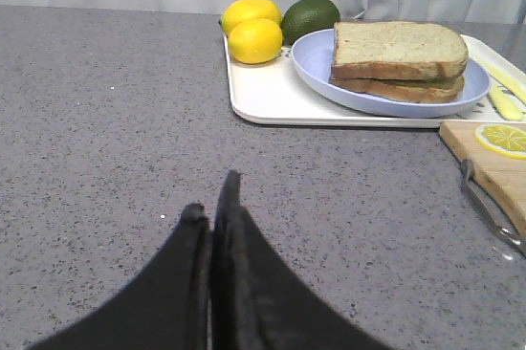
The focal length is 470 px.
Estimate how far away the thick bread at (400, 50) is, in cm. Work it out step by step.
Physical size ≈ 14.0 cm
Edge pixels: (335, 50), (467, 50)
Size in pixels = 467 − 335 = 132 px
Depth = focal length × physical size / size in pixels = 470 × 14.0 / 132 = 49.8 cm
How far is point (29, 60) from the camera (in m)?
0.59
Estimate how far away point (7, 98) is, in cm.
50.6
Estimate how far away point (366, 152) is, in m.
0.45
